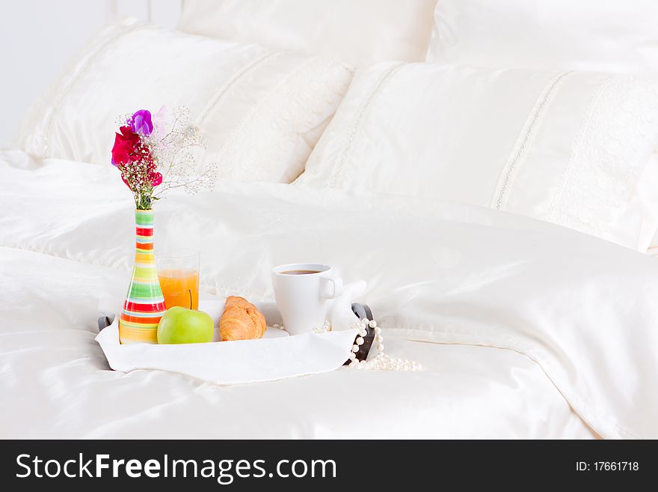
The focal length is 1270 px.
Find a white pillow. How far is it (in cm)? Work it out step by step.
Position in the image: (202, 80)
Endpoints: (47, 96), (339, 102)
Size in pixels = √((339 − 47)² + (102 − 96)²) = 292 px
Real size ≈ 64.1 cm
Depth = focal length × real size / size in pixels = 1270 × 64.1 / 292 = 278.8 cm
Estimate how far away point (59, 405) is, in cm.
145.0
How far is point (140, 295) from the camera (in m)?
1.667
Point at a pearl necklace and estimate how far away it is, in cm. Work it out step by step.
Position in the image: (380, 354)
Endpoints: (274, 326), (421, 369)
Size in pixels = √((421 − 274)² + (369 − 326)²) = 153 px
Real size ≈ 19.8 cm
Depth = focal length × real size / size in pixels = 1270 × 19.8 / 153 = 164.4 cm
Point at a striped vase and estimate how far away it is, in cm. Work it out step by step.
Position in the image: (143, 289)
Endpoints: (140, 341), (147, 211)
Size in pixels = √((147 − 140)² + (341 − 211)²) = 130 px
Real size ≈ 17.1 cm
Depth = focal length × real size / size in pixels = 1270 × 17.1 / 130 = 167.1 cm
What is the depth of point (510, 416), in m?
1.581
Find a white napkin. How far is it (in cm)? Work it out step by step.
Position in the image: (232, 355)
Endpoints: (105, 353), (349, 353)
Size in pixels = 349 − 105 = 244 px
Real size ≈ 30.7 cm
Depth = focal length × real size / size in pixels = 1270 × 30.7 / 244 = 159.8 cm
